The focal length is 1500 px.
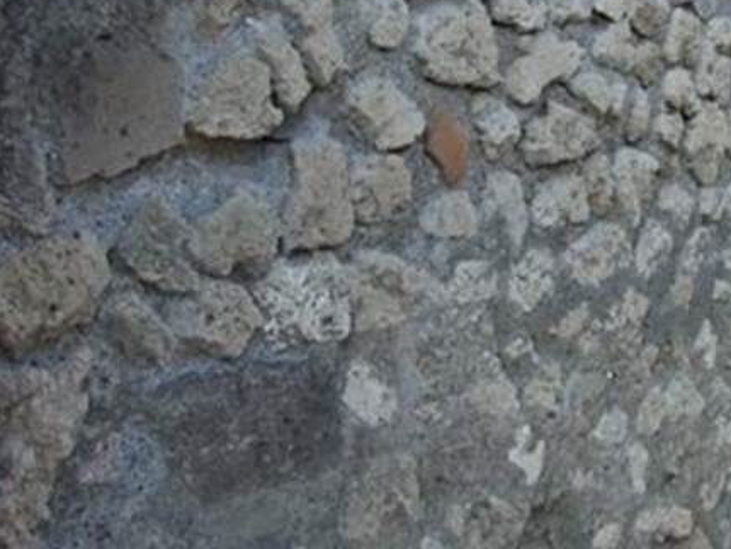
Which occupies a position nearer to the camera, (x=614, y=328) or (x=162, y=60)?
(x=162, y=60)

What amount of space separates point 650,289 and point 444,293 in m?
0.61

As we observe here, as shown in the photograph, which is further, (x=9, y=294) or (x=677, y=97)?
(x=677, y=97)

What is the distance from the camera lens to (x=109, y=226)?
1.75 metres

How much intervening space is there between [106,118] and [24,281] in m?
0.21

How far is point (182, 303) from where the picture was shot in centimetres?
184

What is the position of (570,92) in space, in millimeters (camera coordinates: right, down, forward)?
(331, -295, 2401)

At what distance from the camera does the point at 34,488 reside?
169 cm

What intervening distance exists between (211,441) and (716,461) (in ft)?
4.55

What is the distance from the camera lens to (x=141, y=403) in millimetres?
1801

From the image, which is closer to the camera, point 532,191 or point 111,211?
point 111,211

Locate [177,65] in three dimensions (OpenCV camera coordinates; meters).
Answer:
(-0.22, -0.25, 1.80)

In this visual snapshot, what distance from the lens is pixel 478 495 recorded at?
2.32 m

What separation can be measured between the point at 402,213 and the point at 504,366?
36 cm

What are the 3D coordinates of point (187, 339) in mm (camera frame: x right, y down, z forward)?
(-210, 77, 1842)

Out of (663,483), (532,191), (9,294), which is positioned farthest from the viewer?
(663,483)

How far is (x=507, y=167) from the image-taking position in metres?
2.30

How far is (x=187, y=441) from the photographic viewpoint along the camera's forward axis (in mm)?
1858

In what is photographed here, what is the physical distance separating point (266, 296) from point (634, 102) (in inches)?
36.1

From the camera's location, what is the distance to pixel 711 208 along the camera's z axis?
2820mm

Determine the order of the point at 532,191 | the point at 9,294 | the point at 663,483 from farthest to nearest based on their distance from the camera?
the point at 663,483 → the point at 532,191 → the point at 9,294

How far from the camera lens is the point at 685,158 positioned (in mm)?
2722

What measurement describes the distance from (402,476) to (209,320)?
459 millimetres
